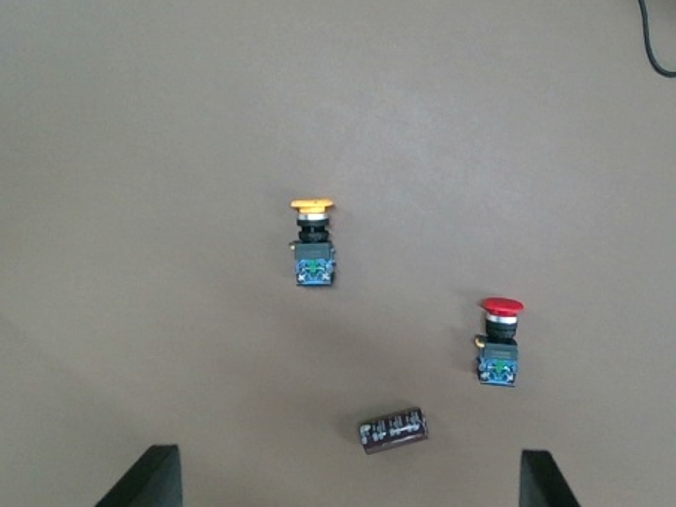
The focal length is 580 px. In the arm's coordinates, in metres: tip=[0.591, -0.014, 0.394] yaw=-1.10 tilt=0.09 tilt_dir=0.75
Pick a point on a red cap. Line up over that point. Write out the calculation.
Red cap: at (498, 307)
Spot straight below the gripper: (389, 303)
Error right in the image ≈ 0.102 m
Error up in the image ≈ -0.003 m
Image right, in the arm's axes = (cos(yaw), sin(yaw)) = (cos(-1.10), sin(-1.10)) = (0.454, -0.891)
Image up, in the arm's axes = (-sin(yaw), cos(yaw)) = (0.891, 0.454)
Move = error right * image right + error up * image up = 0.102 * (0.454, -0.891) + (-0.003) * (0.891, 0.454) = (0.044, -0.092) m
Goal = tip + move = (0.591, -0.014) + (0.044, -0.092) = (0.635, -0.106) m
Length of the move = sqrt(0.044^2 + (-0.092)^2) = 0.102 m
Lined up to begin with (within 0.02 m)? 0.102 >= 0.02, so no
